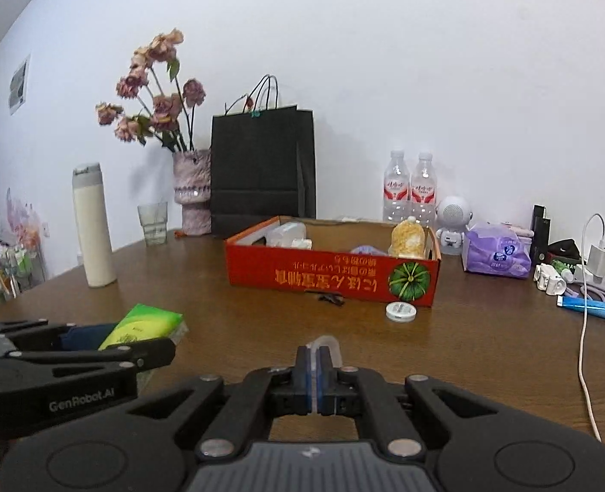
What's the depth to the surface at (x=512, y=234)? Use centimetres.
approximately 54.0 centimetres
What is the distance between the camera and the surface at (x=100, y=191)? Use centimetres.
approximately 49.9 centimetres
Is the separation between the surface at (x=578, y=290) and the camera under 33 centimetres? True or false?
false
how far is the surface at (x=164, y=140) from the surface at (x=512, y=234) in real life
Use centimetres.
approximately 88.5 centimetres
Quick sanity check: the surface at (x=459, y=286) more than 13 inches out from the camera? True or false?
true
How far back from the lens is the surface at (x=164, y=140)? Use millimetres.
approximately 802 millimetres
